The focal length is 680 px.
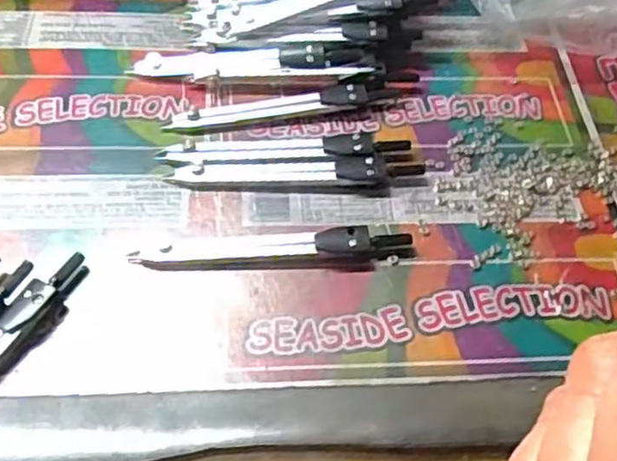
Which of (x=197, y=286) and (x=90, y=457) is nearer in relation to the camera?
(x=90, y=457)

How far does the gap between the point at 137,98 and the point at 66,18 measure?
71 millimetres

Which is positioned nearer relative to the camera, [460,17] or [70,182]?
[70,182]

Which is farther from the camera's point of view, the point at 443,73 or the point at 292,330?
the point at 443,73

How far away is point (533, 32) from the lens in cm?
37.9

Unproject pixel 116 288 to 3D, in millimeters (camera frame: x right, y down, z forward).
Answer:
(-78, 23, 275)

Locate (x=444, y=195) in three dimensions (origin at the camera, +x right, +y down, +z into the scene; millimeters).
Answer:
(62, -16, 310)

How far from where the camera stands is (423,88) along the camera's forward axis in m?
0.348

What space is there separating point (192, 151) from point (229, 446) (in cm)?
13.8

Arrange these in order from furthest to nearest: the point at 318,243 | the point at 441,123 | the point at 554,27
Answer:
the point at 554,27 → the point at 441,123 → the point at 318,243

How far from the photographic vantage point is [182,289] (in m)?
0.277

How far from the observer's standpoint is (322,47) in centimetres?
33.7

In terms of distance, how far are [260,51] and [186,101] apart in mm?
45

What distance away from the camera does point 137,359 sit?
0.844ft

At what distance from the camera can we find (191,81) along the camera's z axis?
1.116 feet

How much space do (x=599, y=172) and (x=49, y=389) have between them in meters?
0.259

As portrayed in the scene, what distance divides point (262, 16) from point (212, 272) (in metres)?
0.143

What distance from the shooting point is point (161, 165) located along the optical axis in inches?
12.16

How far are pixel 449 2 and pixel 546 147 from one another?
116mm

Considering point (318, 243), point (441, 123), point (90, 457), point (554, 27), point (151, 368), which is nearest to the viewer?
point (90, 457)

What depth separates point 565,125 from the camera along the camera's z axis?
0.338 m

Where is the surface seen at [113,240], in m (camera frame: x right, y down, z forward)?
(-0.082, 0.004, 0.286)

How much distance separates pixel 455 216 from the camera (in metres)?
0.303
